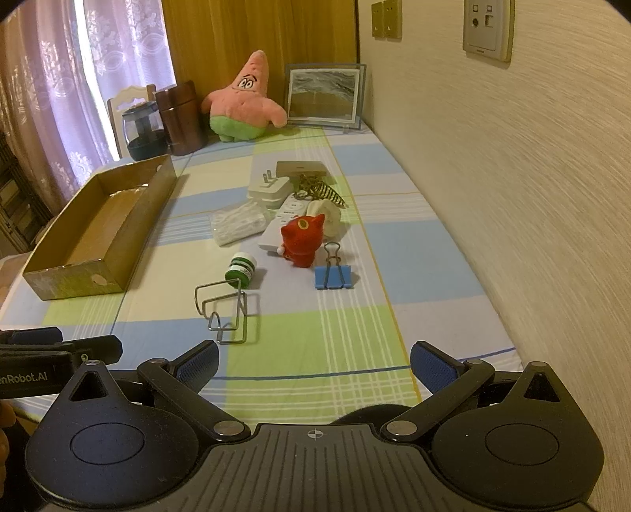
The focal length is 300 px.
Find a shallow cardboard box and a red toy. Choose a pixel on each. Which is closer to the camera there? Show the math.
Shallow cardboard box: pixel (88, 253), depth ≈ 42.1 cm
Red toy: pixel (303, 233), depth ≈ 31.2 cm
Comparison: 31.2 < 42.1
Closer: red toy
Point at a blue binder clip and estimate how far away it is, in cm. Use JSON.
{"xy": [334, 276], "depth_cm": 32.9}
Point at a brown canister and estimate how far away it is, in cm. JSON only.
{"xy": [176, 102], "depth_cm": 58.7}
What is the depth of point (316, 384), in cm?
25.3
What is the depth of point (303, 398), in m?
0.244
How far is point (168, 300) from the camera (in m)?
0.337
